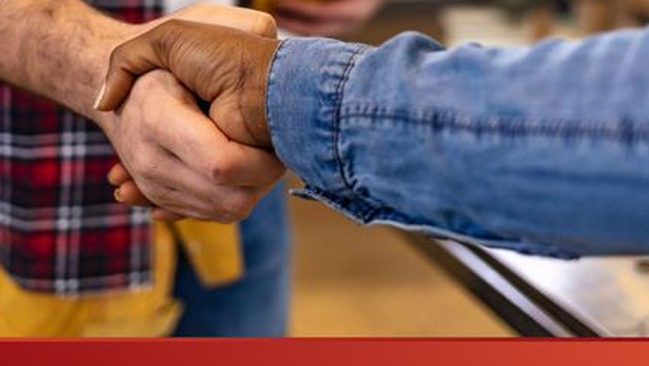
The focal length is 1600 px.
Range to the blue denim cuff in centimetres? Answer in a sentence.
In camera coordinates, the blue denim cuff has a depth of 111.4 cm.
